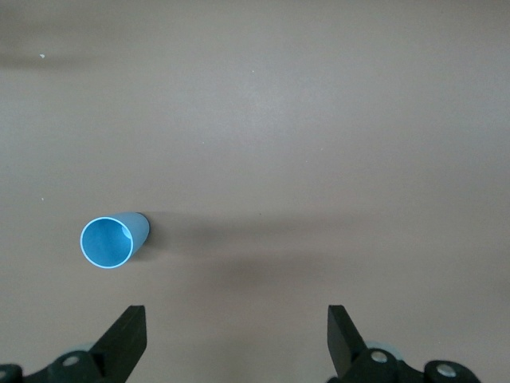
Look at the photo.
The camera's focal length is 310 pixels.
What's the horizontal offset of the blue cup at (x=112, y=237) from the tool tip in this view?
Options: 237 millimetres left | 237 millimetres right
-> 237 millimetres left
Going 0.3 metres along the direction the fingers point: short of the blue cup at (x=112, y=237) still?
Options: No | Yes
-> Yes
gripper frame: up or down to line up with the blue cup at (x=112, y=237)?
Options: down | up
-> down
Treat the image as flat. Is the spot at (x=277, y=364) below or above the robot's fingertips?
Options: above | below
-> below
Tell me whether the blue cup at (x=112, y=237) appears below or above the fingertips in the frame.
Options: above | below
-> above
